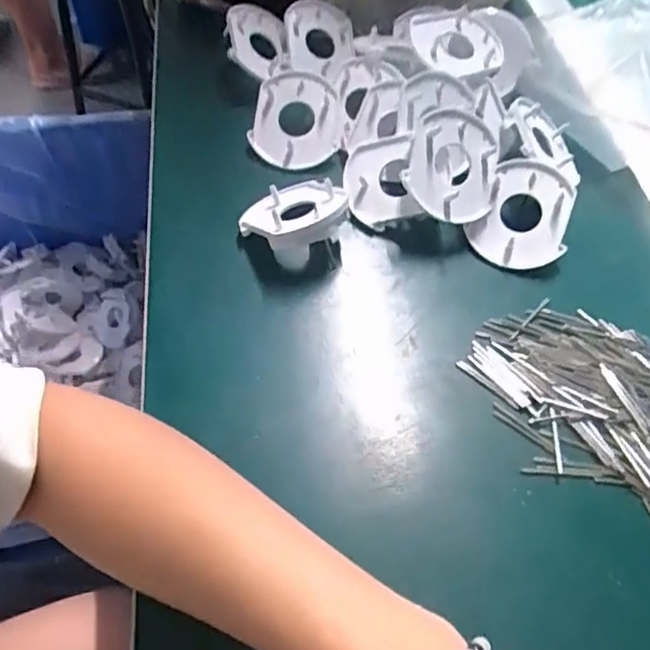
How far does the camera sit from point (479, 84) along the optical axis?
426mm

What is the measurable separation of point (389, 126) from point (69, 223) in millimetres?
503

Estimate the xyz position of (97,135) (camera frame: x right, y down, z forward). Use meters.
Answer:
(-0.263, -0.219, 0.684)

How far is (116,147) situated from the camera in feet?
2.295

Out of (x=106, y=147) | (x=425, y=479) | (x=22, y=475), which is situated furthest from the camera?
(x=106, y=147)

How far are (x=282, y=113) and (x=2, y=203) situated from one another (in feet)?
1.487

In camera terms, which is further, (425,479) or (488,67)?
(488,67)

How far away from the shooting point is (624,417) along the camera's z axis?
31.7 cm

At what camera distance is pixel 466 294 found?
36.5 centimetres

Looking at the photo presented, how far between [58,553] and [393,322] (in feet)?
1.782

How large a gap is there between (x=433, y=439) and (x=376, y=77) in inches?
10.78

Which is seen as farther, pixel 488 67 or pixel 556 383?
pixel 488 67

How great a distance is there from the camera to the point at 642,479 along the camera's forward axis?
0.299 m

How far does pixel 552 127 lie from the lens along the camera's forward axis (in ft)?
1.406

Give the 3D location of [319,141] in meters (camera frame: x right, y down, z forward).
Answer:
(-0.004, -0.132, 0.425)

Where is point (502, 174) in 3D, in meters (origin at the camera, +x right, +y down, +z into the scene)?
(0.116, -0.098, 0.386)

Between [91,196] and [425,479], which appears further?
[91,196]

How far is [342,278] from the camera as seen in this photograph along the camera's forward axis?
0.369 metres

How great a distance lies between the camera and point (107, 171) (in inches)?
28.37

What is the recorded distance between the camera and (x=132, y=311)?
0.692 m

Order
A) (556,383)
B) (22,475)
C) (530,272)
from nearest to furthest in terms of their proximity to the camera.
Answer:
(22,475)
(556,383)
(530,272)

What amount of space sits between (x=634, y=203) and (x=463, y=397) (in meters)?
0.212

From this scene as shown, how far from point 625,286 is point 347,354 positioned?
18.2cm
